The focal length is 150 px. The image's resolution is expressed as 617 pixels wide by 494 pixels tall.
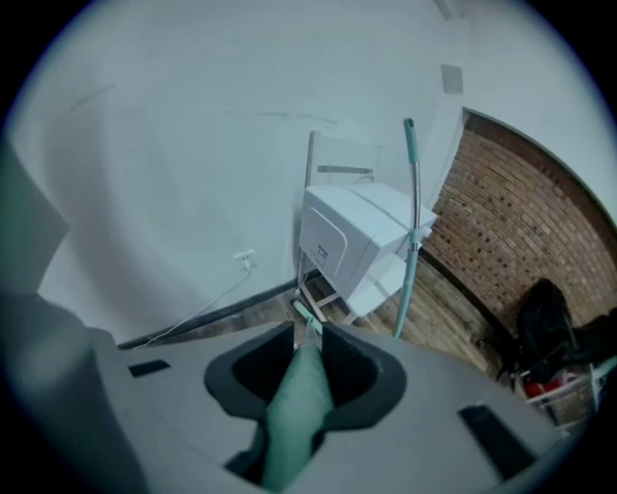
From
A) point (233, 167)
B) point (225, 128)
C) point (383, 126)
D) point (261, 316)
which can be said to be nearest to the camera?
point (225, 128)

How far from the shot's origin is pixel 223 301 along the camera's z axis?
2.199ft

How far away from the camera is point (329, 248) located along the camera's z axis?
0.42 meters

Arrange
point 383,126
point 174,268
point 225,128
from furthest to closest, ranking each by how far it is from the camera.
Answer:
1. point 383,126
2. point 174,268
3. point 225,128

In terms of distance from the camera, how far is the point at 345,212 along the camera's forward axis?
0.34 m

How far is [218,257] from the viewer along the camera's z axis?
1.663 feet

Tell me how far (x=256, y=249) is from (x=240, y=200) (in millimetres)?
227

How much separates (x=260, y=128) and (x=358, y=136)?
39.7 cm

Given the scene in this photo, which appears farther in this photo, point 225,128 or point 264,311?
point 264,311

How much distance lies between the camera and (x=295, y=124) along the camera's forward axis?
364mm

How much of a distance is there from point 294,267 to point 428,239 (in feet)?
4.58

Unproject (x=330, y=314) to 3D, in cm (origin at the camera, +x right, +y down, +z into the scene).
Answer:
(12.7, 40.4, 85.8)

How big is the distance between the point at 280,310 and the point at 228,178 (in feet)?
2.44

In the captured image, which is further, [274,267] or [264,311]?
[264,311]

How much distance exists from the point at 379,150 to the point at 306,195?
47.3 centimetres

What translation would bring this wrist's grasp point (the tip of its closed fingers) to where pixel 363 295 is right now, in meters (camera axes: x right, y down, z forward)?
(0.195, 0.109, 0.369)

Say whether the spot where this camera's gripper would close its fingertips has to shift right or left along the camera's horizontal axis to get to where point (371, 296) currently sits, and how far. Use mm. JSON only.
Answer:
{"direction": "right", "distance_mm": 225}

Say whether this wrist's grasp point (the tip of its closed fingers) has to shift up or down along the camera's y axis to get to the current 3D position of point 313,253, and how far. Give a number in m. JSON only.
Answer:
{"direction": "up", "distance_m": 0.038}

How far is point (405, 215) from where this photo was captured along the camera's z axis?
15.28 inches

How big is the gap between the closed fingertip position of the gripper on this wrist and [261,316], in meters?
0.81

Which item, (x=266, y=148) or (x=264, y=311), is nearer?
(x=266, y=148)

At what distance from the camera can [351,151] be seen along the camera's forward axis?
1.633 ft

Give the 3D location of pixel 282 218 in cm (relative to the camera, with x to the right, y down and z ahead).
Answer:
(-10.7, -12.2, 56.9)

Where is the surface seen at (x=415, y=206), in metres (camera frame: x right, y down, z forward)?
(0.240, -0.096, 0.284)

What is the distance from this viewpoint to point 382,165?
2.134ft

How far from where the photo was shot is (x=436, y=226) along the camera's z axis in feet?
3.80

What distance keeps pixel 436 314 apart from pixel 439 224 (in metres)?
0.83
